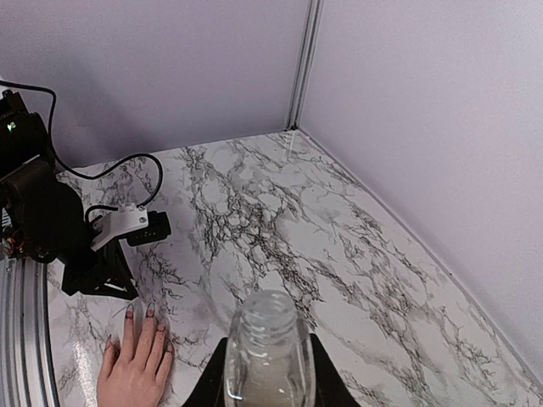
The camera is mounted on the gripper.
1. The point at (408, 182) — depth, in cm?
Looks like 59.8 centimeters.
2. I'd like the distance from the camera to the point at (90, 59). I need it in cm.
Maybe 52.4 centimeters.
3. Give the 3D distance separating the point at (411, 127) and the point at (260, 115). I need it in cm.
That's roughly 46.3 centimeters.
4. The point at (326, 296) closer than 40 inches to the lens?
Yes.
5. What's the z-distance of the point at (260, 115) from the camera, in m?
That's 0.871 meters.
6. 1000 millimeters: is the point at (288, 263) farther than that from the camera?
No.
